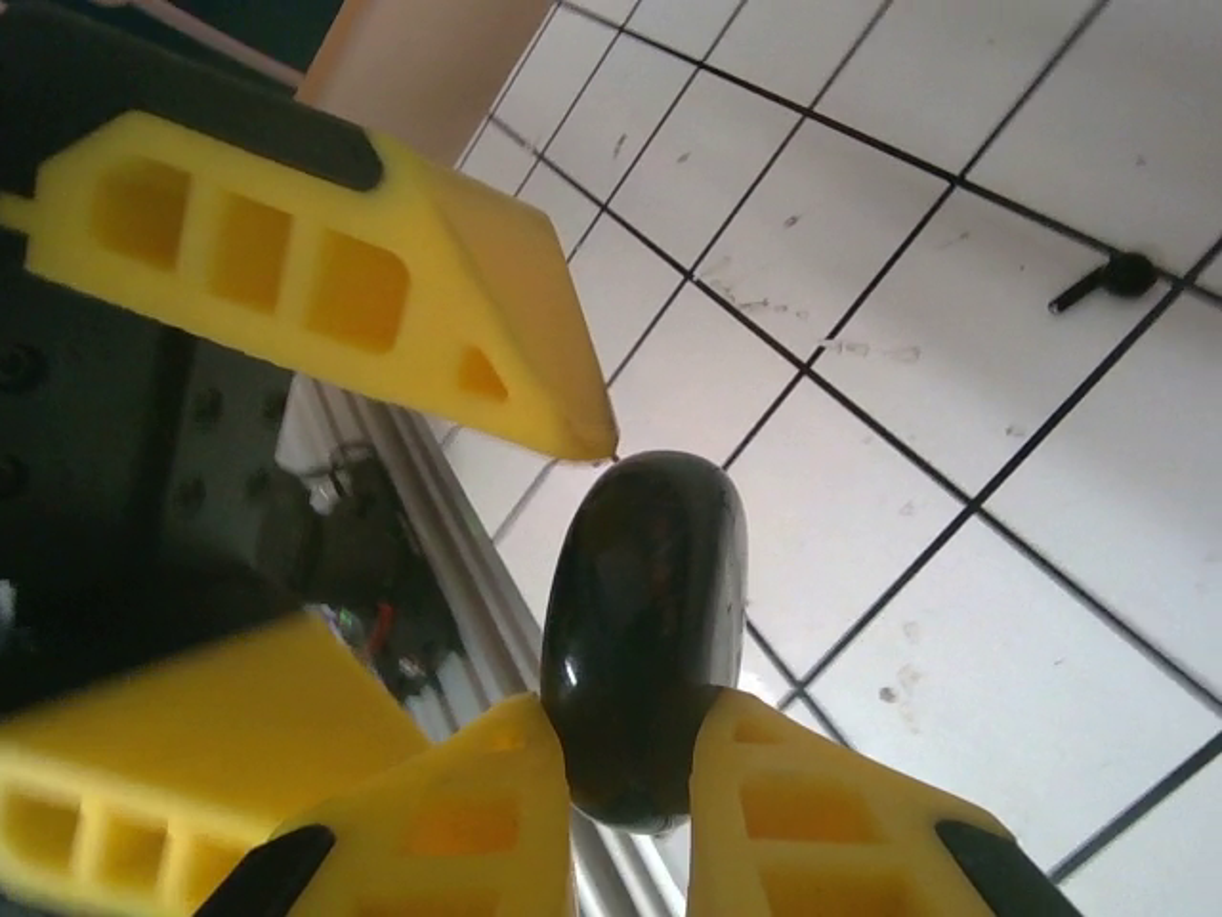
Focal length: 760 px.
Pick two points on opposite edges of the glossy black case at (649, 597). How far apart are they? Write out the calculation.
Actual size ≈ 4.5 cm
Opposite edges: (614, 825), (672, 451)
Size in pixels = √((672 − 614)² + (825 − 451)²) = 378 px
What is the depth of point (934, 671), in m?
0.28
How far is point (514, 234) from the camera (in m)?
0.09
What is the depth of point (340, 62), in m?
0.61
